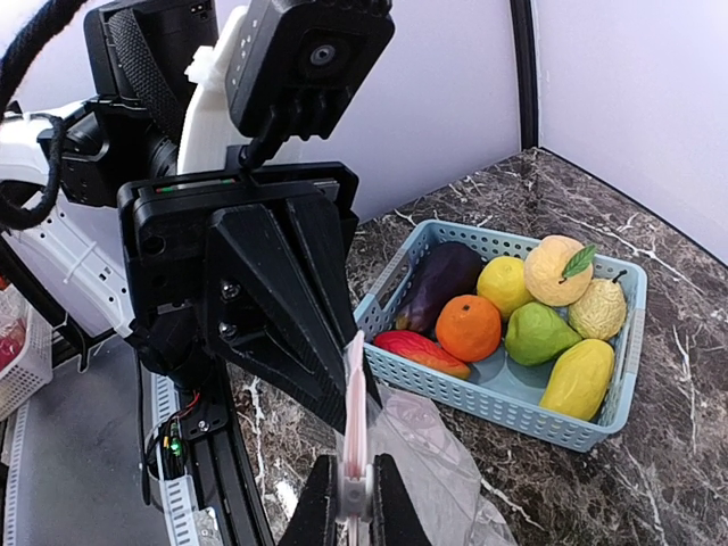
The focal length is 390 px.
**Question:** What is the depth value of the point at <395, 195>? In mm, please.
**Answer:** 725 mm

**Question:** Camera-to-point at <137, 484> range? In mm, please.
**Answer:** 405 mm

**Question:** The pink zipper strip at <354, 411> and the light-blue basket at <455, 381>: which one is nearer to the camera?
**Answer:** The pink zipper strip

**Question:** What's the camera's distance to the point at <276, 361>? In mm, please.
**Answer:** 137 mm

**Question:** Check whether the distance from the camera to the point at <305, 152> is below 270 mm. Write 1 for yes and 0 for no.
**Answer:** 0

